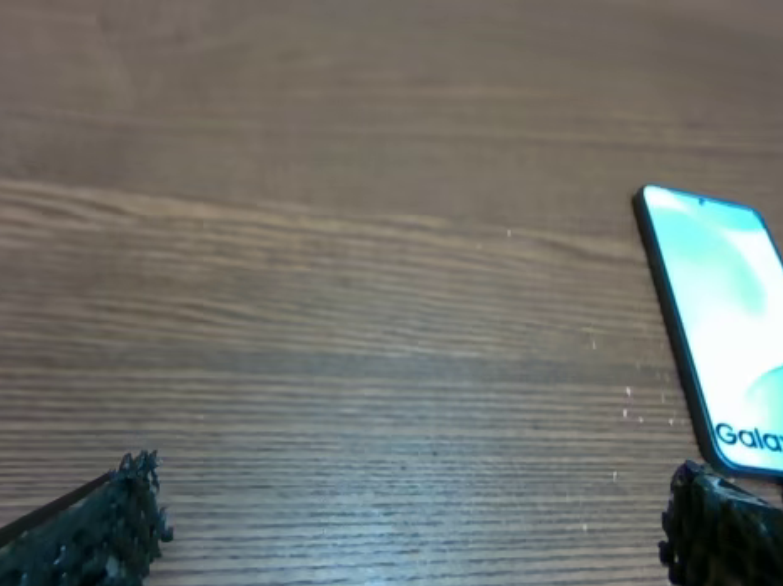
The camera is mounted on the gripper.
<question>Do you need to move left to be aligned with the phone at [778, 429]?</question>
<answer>no</answer>
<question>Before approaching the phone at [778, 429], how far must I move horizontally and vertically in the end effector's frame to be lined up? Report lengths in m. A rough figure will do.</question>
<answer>0.14 m to the right; 0.07 m down.</answer>
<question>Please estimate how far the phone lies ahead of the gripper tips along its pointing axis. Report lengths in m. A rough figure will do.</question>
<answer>Approximately 0.10 m.</answer>
